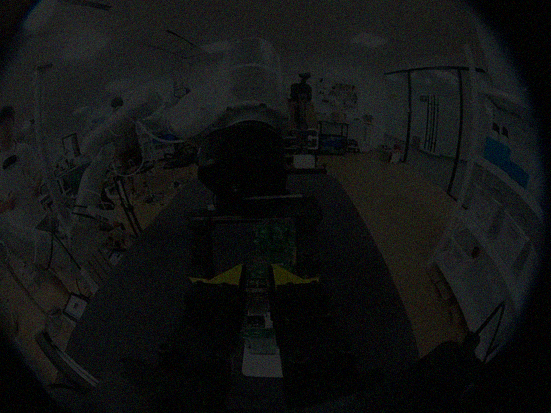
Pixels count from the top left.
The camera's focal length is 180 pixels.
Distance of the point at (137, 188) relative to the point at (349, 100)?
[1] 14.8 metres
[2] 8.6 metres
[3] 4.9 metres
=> [3]
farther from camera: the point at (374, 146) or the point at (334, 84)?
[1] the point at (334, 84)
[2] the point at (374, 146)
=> [2]
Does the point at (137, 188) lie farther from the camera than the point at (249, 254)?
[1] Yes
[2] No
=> [1]
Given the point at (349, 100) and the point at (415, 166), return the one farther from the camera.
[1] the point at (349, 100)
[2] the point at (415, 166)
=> [1]
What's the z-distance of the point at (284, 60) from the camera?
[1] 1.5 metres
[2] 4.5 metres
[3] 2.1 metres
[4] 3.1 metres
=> [4]
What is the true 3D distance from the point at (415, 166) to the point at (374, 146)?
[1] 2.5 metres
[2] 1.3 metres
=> [2]
